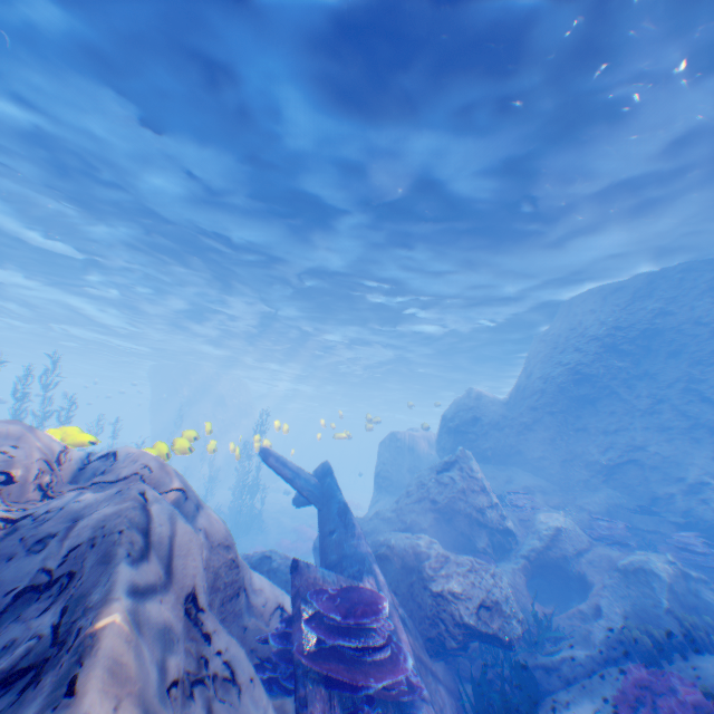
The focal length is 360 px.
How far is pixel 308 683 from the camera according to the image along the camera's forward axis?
4562 millimetres

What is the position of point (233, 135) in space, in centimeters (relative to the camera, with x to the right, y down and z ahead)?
(-346, -622, 1002)

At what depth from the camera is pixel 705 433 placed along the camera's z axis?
41.6ft

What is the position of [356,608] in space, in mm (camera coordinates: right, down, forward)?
(-8, 3617, 5133)

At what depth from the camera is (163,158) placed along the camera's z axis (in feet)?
36.5

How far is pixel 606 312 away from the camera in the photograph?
14594 mm

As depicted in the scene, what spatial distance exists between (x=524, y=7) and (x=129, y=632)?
1059 centimetres

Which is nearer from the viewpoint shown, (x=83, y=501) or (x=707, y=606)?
(x=83, y=501)

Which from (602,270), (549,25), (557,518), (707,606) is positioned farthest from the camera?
(602,270)

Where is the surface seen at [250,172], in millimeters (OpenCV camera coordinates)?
(-3369, -5839, 11289)

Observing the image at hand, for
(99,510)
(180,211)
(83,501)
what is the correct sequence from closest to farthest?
(99,510) < (83,501) < (180,211)

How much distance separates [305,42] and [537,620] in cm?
1414

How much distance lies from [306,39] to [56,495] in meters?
9.54

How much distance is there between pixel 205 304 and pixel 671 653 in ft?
77.5

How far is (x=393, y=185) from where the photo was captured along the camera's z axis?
11.2 meters

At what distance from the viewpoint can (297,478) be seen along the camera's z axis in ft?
36.6

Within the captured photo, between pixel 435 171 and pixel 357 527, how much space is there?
10.3 meters

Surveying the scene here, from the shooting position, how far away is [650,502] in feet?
41.4

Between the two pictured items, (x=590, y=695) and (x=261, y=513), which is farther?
(x=261, y=513)

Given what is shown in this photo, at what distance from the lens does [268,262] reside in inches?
652

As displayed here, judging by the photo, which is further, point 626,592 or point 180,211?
point 180,211

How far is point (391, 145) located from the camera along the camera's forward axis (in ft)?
32.3

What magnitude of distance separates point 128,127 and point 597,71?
1186 cm
